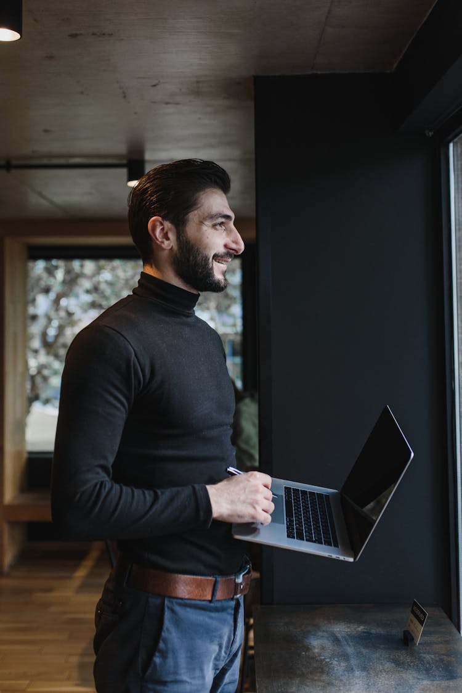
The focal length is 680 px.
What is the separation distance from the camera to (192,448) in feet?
4.50

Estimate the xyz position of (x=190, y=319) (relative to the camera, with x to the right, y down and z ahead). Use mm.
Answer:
(-90, -61, 1517)

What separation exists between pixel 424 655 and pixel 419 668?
76 mm

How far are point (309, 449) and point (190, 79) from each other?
4.33 ft

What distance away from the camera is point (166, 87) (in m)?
2.42

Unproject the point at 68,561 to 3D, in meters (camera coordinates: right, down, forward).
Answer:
(-1.26, 1.66, 5.25)

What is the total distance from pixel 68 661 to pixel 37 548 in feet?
7.46

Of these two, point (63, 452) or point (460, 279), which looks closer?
point (63, 452)

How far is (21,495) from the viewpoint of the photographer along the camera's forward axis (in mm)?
5285

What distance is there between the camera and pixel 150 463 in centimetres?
133

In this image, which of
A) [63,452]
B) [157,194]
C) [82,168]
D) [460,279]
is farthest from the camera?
[82,168]

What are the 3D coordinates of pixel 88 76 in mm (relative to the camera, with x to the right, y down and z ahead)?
(-483, -915, 2299)

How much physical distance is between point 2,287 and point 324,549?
4.22 metres

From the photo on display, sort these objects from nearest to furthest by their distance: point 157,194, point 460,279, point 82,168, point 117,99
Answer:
point 157,194
point 460,279
point 117,99
point 82,168

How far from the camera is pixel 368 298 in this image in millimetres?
2205

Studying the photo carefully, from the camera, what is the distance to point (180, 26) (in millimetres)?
1906

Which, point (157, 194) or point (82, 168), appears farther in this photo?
point (82, 168)

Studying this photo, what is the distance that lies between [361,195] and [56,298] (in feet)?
13.2

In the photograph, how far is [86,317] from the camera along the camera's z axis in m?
5.79

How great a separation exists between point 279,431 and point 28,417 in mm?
3954

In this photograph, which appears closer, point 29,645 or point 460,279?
point 460,279

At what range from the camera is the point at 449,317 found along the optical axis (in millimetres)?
2152

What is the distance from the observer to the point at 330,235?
2.20 metres
